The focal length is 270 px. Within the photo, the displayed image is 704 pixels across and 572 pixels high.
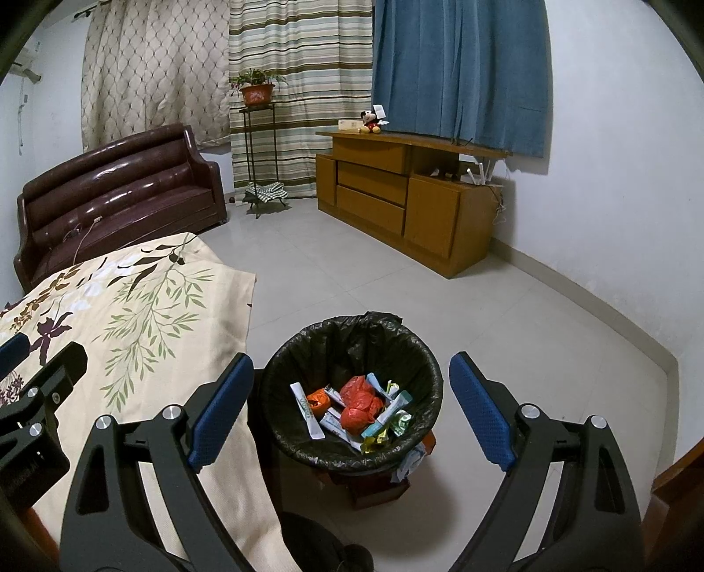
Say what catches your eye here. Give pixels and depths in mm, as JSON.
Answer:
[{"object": "trash bin", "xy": [352, 347], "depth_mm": 429}, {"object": "floral bedspread", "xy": [132, 334], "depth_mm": 239}, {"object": "red crumpled bag", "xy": [360, 405], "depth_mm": 346}, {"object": "orange wrapper", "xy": [317, 400], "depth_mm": 380}]

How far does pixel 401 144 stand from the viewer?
1.25 m

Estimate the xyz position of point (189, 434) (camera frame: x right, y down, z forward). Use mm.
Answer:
(-49, 45, 61)

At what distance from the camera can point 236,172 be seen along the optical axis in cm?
235.4

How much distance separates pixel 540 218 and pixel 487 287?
1.858 ft

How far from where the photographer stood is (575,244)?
3.766 feet

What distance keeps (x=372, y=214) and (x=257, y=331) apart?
3.393 feet

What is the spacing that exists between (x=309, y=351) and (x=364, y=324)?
9.8cm

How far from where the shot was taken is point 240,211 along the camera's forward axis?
7.645ft

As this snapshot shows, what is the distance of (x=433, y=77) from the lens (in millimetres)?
1418

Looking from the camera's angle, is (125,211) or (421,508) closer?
(421,508)

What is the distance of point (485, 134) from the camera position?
1.32 m

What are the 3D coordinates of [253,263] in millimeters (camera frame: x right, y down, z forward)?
(-589, -124, 1538)

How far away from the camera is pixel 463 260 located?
1415 millimetres

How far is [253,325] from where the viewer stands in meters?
1.11

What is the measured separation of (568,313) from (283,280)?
1575 millimetres

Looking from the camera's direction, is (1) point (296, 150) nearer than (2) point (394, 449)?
No

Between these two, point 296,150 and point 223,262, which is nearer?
point 223,262
